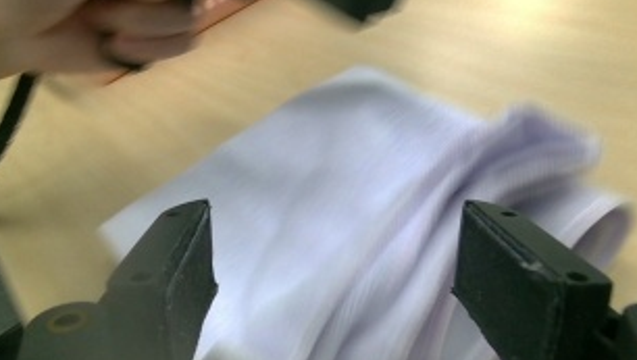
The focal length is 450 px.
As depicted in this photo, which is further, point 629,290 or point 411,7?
point 411,7

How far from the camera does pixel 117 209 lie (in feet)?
0.938

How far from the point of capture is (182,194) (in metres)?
0.279

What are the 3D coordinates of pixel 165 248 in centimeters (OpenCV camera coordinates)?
(-2.8, 1.2, 8.0)

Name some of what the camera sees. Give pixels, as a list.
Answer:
- cloth (354, 194)

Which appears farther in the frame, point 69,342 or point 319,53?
point 319,53

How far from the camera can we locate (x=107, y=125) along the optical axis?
1.195 ft

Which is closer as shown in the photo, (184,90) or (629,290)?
(629,290)

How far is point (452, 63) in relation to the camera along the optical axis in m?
0.340

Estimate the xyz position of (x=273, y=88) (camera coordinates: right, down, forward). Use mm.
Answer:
(-36, -72, 360)

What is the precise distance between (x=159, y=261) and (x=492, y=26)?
363mm

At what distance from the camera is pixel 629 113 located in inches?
10.61

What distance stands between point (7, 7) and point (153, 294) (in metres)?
0.186

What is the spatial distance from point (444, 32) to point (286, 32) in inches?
5.67

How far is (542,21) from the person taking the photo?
0.361 m

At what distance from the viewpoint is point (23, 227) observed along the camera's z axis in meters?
0.289

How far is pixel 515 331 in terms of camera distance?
0.249 ft

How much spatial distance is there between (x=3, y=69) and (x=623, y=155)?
0.317 meters
